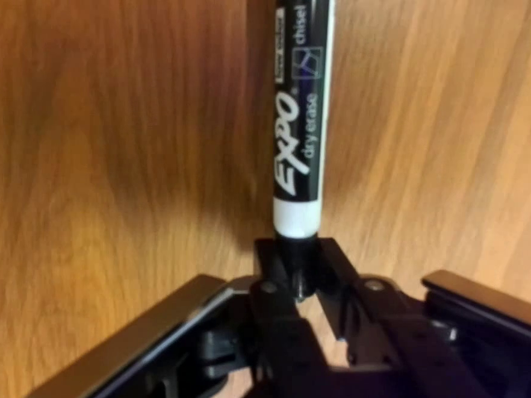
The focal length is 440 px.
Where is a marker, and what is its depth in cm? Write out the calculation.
Position in the image: (300, 158)
Edges: (274, 148), (324, 150)
Size in the image = √((324 - 274)² + (150 - 148)²) = 50 px
True size ≈ 1.6 cm
Distance from the camera = focal length · true size / size in the image = 440 · 1.6 / 50 = 14.1 cm
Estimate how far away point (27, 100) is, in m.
0.159
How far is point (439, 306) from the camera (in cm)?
12.2
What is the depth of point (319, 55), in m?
0.131
